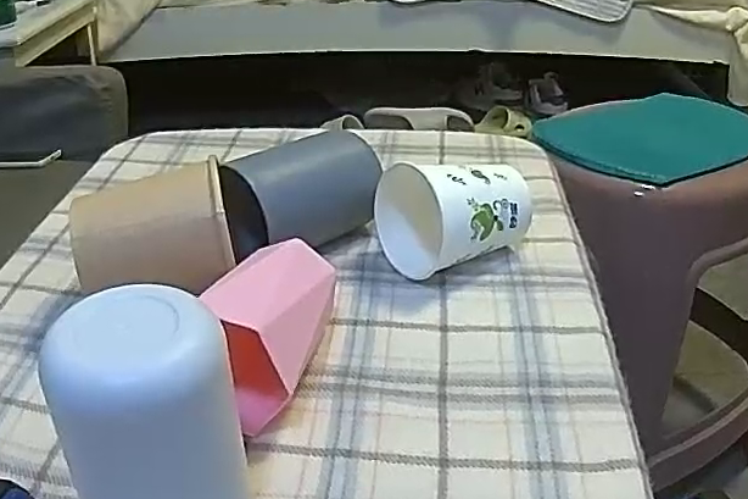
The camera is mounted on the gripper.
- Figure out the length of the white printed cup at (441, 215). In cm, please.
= 9.9
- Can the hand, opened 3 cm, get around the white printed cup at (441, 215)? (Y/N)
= N
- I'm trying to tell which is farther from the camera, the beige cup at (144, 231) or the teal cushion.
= teal cushion
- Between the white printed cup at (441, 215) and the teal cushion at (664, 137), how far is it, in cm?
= 47.3
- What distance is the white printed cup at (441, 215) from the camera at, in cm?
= 42.2
